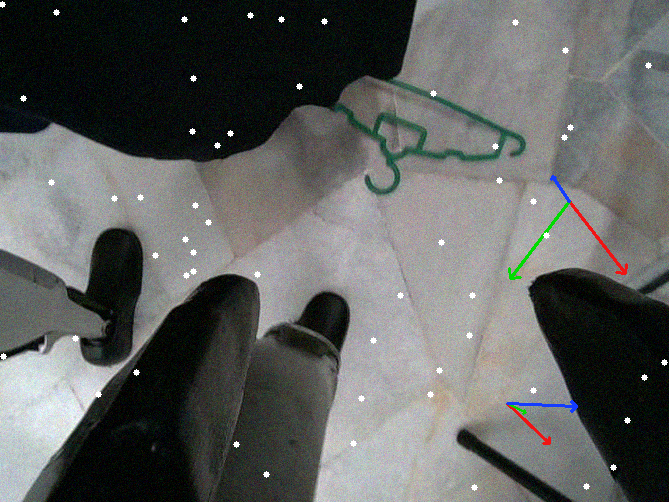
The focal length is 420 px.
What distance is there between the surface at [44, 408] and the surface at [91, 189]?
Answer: 33.3 cm
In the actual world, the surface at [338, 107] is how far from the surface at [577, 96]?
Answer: 37.7 cm
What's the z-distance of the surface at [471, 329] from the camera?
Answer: 64.4 cm
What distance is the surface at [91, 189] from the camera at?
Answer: 61.5 cm
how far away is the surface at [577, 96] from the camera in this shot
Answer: 64.6 cm
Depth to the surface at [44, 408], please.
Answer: 61.9 cm
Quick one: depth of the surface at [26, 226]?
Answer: 61.2 cm
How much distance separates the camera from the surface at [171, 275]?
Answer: 62.5 cm
